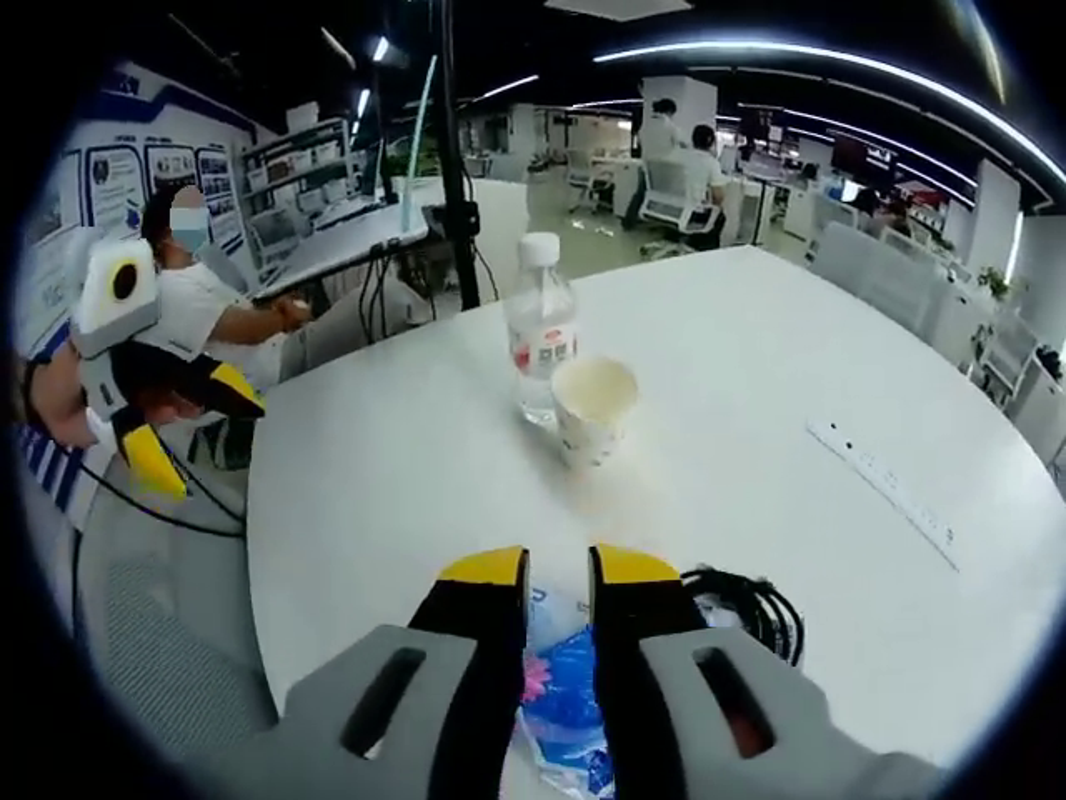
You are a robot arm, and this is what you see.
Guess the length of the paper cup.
I'd say 8.7 centimeters.
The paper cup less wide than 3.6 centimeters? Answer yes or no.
No.
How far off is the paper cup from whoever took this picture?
26.5 centimeters or so.
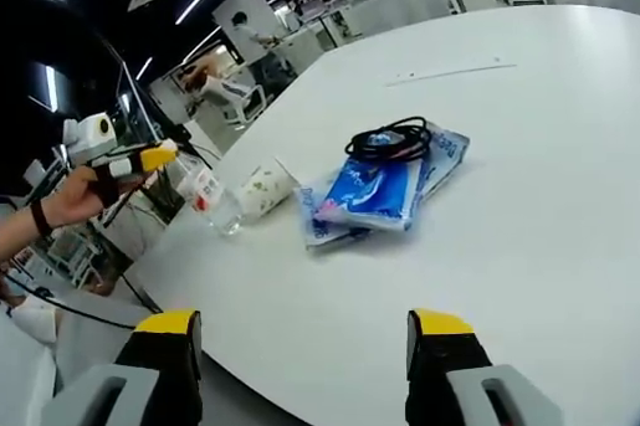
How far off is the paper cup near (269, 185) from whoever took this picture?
35.9 centimeters or so.
